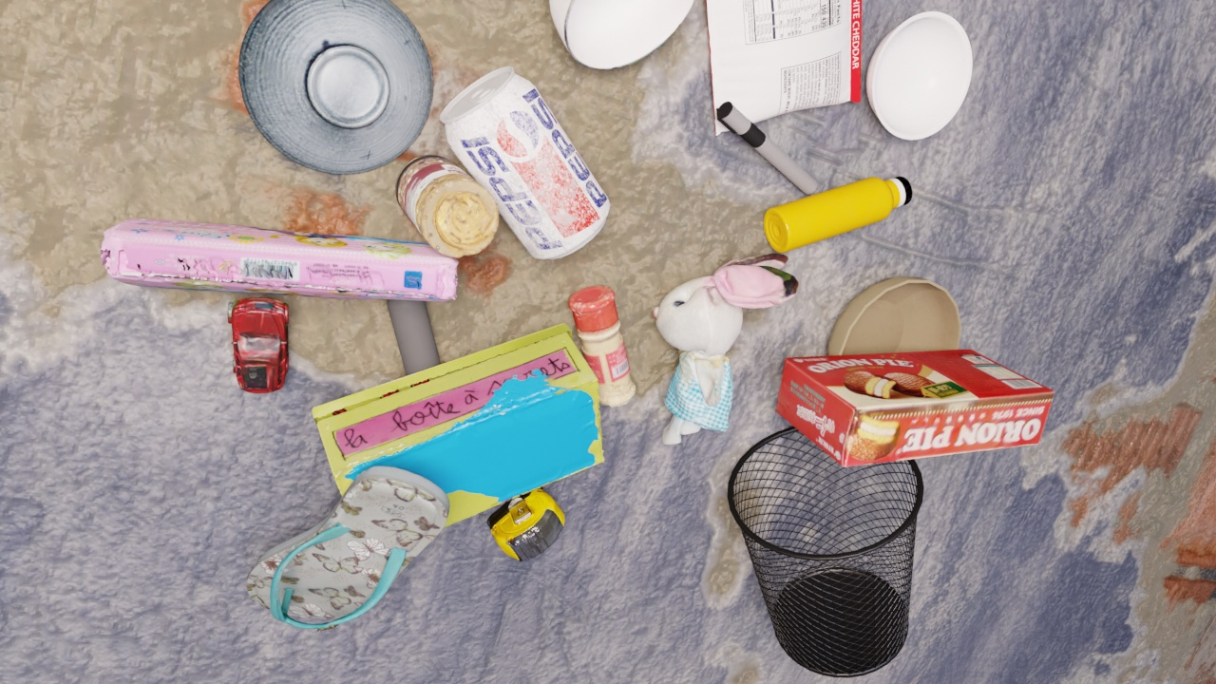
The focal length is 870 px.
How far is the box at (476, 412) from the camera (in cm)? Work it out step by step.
Opposite edges: (333, 478), (598, 388)
True size ≈ 23.3 cm
Size in the image = √((598 − 333)² + (478 − 388)²) = 280 px
Distance = focal length × true size ÷ size in the image = 870 × 23.3 ÷ 280 = 72.4 cm
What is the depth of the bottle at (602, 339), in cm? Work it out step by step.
Opposite edges: (588, 287), (618, 406)
True size ≈ 11.0 cm
Size in the image = √((618 − 588)² + (406 − 287)²) = 123 px
Distance = focal length × true size ÷ size in the image = 870 × 11.0 ÷ 123 = 77.8 cm
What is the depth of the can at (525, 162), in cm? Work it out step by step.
Opposite edges: (470, 84), (582, 248)
True size ≈ 15.3 cm
Size in the image = √((582 − 470)² + (248 − 84)²) = 199 px
Distance = focal length × true size ÷ size in the image = 870 × 15.3 ÷ 199 = 66.9 cm
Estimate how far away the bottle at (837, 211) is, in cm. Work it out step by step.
Opposite edges: (765, 235), (910, 186)
True size ≈ 14.5 cm
Size in the image = √((910 − 765)² + (235 − 186)²) = 153 px
Distance = focal length × true size ÷ size in the image = 870 × 14.5 ÷ 153 = 82.5 cm
